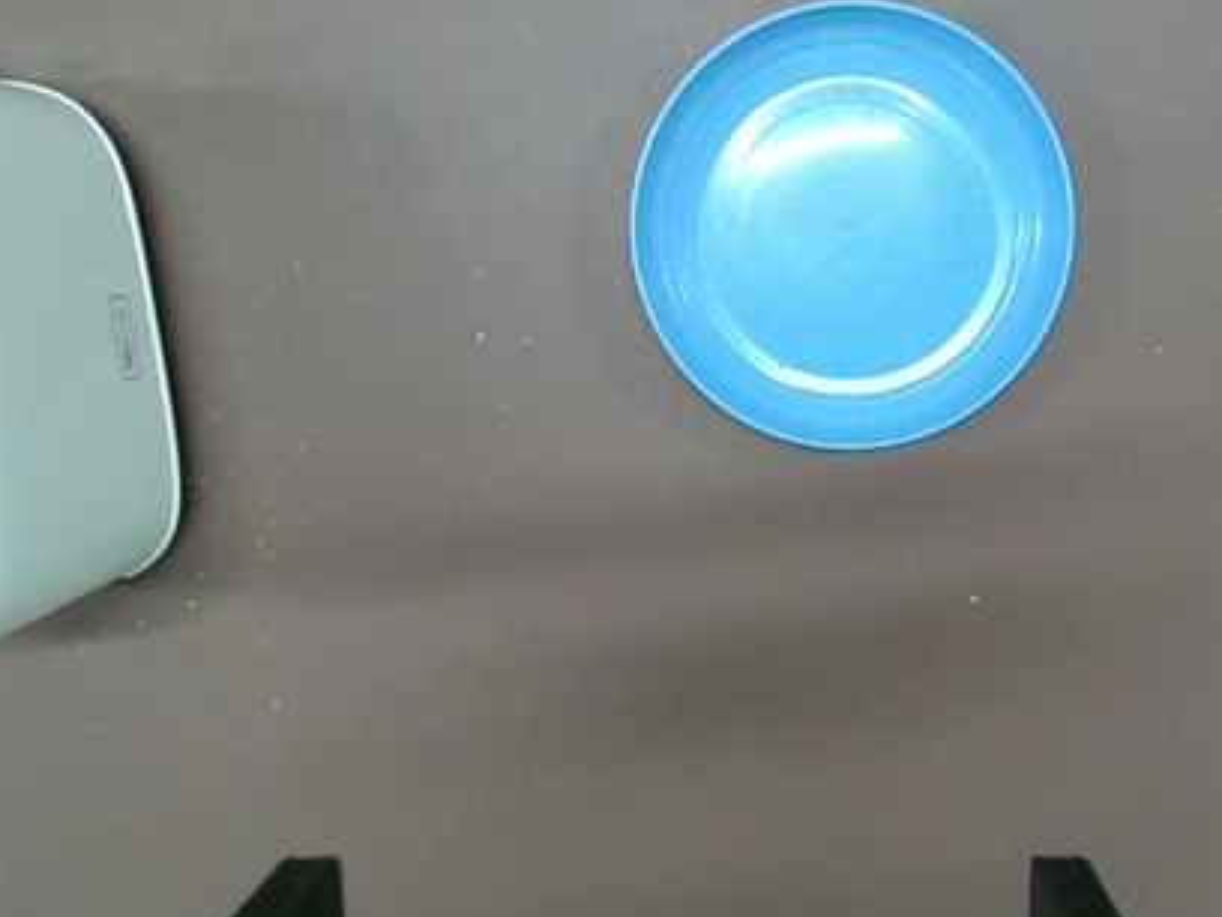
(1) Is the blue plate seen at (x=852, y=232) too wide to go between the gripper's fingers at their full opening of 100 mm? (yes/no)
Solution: yes
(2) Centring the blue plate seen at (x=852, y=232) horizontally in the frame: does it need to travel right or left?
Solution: left
